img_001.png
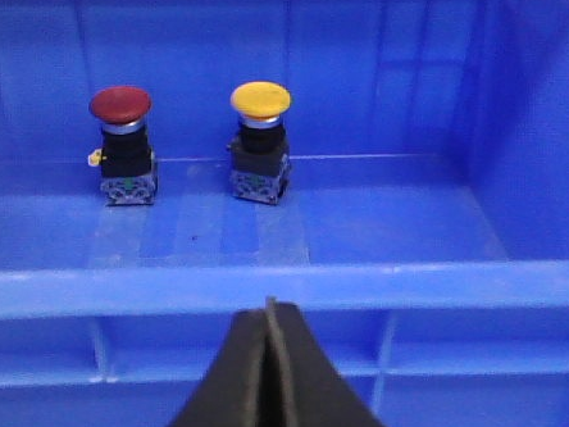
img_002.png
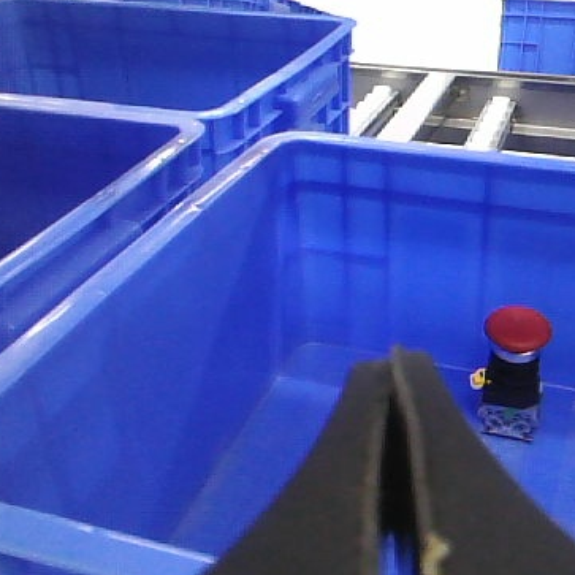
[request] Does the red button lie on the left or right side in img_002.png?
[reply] Right.
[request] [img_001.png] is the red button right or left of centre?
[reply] Left.
